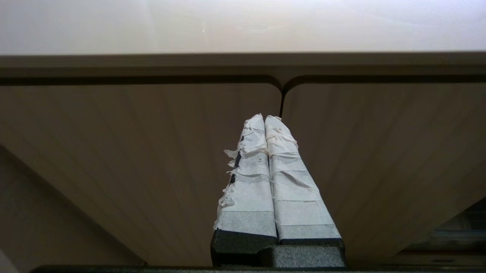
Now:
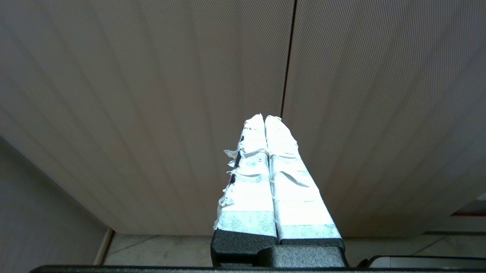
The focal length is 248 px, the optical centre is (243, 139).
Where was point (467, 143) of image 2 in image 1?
out of view
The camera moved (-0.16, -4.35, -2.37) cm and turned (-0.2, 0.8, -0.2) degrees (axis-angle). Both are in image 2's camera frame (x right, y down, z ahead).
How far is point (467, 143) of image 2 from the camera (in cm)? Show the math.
Match in image 1: out of view, so can't triangulate
Depth ≈ 38.7 cm
